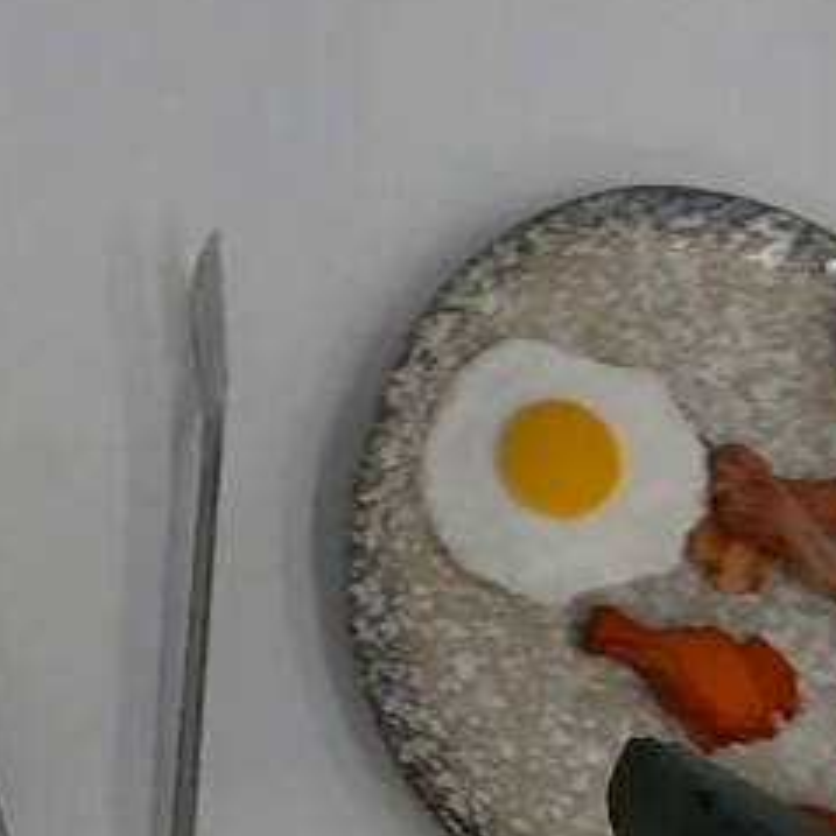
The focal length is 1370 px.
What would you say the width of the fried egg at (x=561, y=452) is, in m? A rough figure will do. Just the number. 0.09
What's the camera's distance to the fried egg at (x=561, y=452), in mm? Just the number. 432
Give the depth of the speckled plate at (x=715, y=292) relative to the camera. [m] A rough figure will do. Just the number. 0.48
